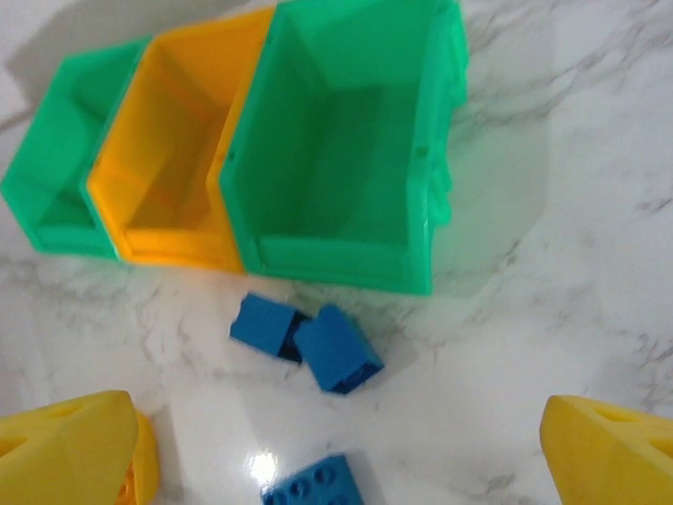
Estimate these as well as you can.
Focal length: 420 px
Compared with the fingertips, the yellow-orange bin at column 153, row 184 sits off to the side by 15.3 centimetres left.
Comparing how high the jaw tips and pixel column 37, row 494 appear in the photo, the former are higher.
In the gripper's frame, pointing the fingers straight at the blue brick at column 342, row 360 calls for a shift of 0.1 centimetres right and 7.1 centimetres down.
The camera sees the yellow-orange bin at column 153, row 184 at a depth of 33.7 centimetres.
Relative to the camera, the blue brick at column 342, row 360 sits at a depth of 22.1 centimetres.
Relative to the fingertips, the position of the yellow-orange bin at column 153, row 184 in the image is higher.
